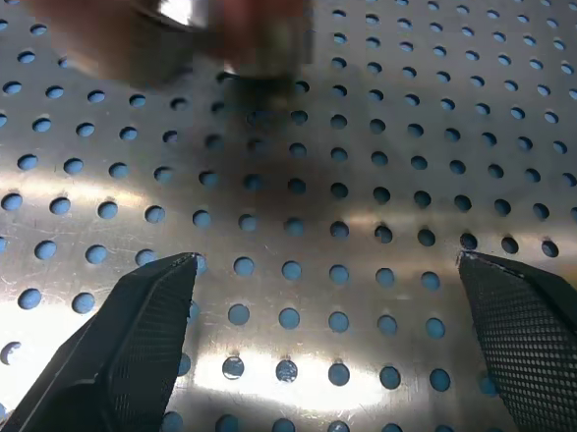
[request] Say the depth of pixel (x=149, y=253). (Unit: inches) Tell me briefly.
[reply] Seen from the camera, pixel (x=149, y=253) lies at a depth of 4.9 inches.
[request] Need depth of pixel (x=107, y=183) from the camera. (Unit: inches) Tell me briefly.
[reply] The depth of pixel (x=107, y=183) is 5.2 inches.
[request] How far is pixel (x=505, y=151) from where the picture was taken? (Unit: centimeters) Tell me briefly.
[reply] The z-distance from the camera to pixel (x=505, y=151) is 15.9 centimeters.
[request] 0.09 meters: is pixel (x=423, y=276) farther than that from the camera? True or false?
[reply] true
